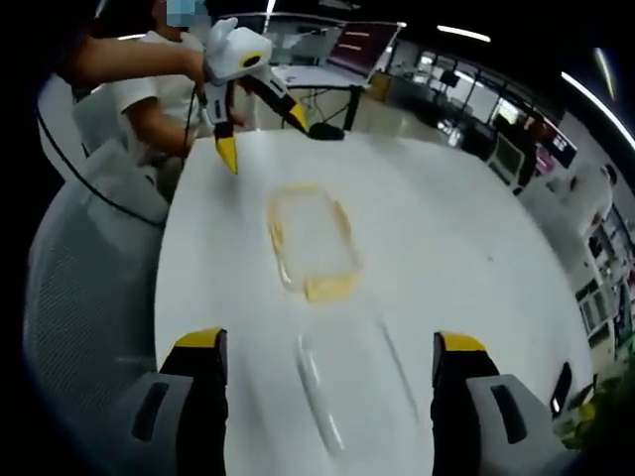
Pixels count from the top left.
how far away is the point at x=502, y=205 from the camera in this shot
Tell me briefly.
Its depth is about 20.7in.

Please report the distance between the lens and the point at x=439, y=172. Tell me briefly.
About 20.7in from the camera.

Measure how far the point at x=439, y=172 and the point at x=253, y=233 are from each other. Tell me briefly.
20.9in or so.

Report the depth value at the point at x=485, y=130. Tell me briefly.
107.4in.

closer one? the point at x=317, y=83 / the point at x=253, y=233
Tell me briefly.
That would be the point at x=253, y=233.

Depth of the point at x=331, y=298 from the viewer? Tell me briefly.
Roughly 9.7in from the viewpoint.

